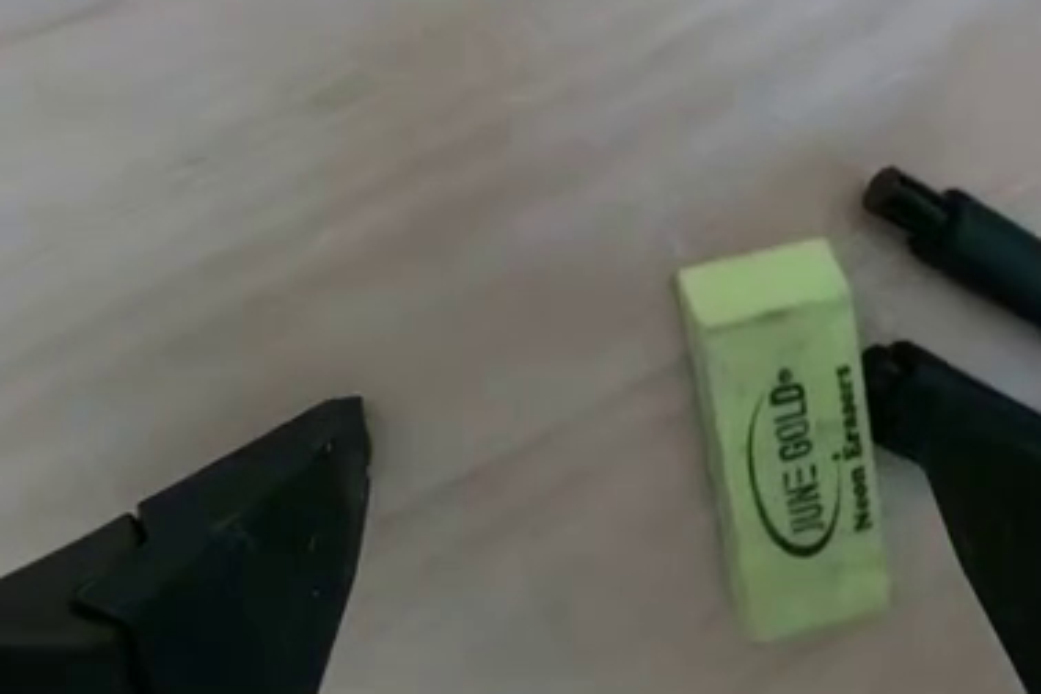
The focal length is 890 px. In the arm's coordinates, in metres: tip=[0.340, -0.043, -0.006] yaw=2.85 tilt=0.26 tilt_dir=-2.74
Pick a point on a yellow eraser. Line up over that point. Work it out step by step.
Yellow eraser: pixel (766, 298)
Spot straight below the gripper: (632, 410)
Gap right in the image ≈ 0.015 m
Gap up in the image ≈ 0.015 m
Image right, in the arm's axes = (cos(yaw), sin(yaw)) = (cos(2.85), sin(2.85)) = (-0.958, 0.287)
Image up, in the arm's axes = (-sin(yaw), cos(yaw)) = (-0.287, -0.958)
Move = gap right · image right + gap up · image up = 0.015 · (-0.958, 0.287) + 0.015 · (-0.287, -0.958) = (-0.019, -0.010) m
Goal = tip + move = (0.340, -0.043) + (-0.019, -0.010) = (0.321, -0.053) m
Length of the move = √((-0.019)² + (-0.010)²) = 0.021 m
Lined up before moving (within 0.02 m)? 0.021 ≥ 0.02, so no
